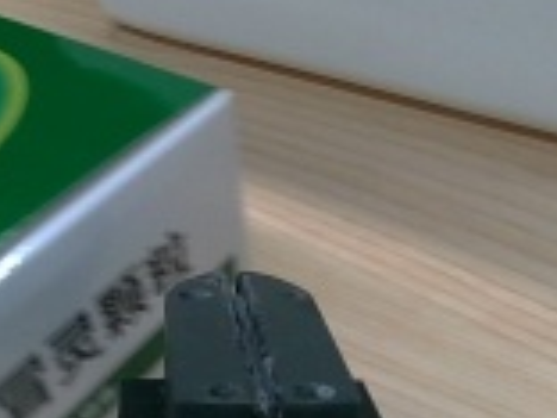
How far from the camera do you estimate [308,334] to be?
8.8 cm

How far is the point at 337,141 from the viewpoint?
0.228 meters

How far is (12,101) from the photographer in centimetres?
11.9

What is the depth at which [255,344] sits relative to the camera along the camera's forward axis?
0.087 meters

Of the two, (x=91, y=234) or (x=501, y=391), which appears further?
(x=501, y=391)

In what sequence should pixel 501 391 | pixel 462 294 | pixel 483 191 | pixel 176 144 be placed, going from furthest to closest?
pixel 483 191 > pixel 462 294 > pixel 501 391 > pixel 176 144

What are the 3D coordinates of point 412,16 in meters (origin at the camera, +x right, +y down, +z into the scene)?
(0.034, -0.050, 0.216)

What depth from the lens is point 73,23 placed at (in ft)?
0.997

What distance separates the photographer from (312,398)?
7.5 cm

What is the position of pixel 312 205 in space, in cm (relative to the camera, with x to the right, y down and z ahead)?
(0.8, -0.1, 20.8)

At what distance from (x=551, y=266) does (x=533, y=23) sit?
0.059 metres

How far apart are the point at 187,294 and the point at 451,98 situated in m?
0.145

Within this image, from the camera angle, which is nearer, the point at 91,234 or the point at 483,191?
the point at 91,234

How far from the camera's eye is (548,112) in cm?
21.1

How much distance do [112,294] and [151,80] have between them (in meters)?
0.035

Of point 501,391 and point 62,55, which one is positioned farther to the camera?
point 501,391

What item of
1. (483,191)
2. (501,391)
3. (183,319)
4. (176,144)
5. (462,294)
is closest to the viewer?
(183,319)

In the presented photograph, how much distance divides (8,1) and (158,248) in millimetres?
258

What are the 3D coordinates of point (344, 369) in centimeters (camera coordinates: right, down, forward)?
(0.7, 1.7, 8.1)

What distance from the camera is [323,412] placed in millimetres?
74

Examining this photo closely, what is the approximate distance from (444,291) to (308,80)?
0.099 meters

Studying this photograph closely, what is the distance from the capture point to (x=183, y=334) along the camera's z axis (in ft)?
0.286
